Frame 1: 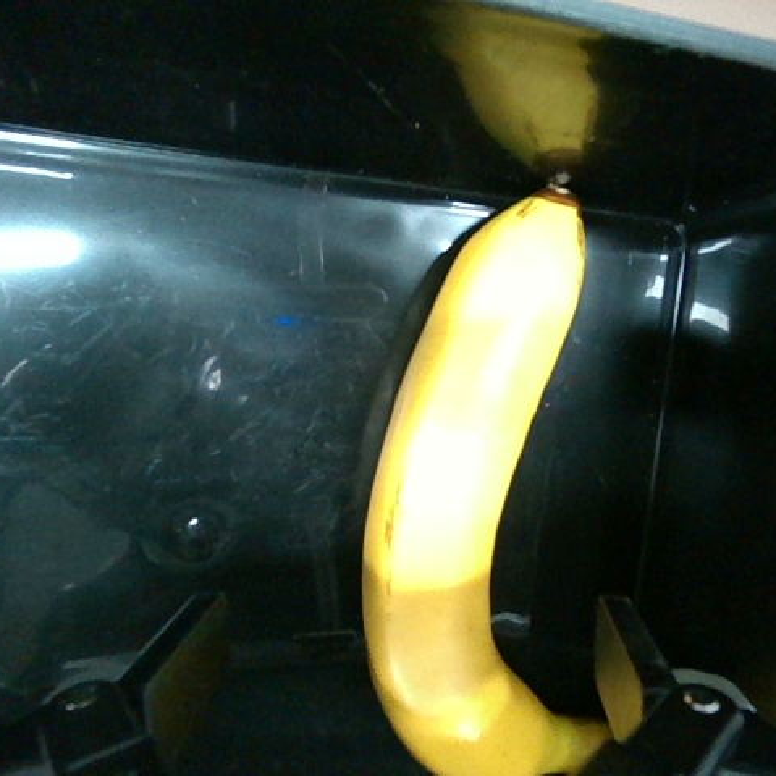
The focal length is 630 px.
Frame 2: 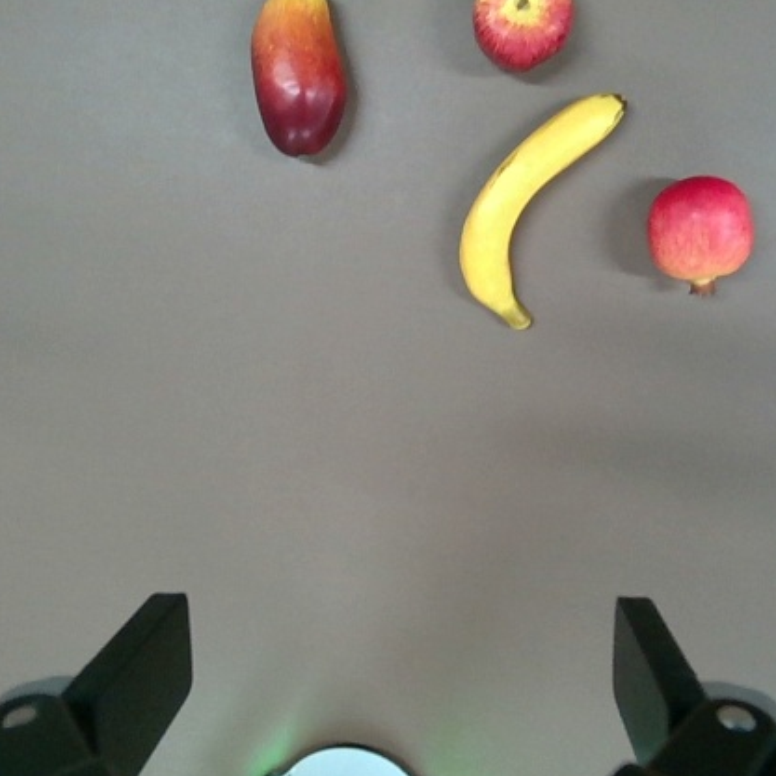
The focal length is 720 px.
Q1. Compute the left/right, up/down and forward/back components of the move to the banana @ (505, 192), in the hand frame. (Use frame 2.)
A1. The banana @ (505, 192) is 2.1 in to the right, 6.1 in up and 15.4 in forward.

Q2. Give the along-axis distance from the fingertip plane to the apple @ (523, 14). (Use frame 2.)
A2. The apple @ (523, 14) is 13.8 in ahead.

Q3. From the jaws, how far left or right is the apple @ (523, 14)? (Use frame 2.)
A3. Estimate: 2.4 in to the right.

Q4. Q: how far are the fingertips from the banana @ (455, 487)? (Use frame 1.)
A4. It's 1.6 in.

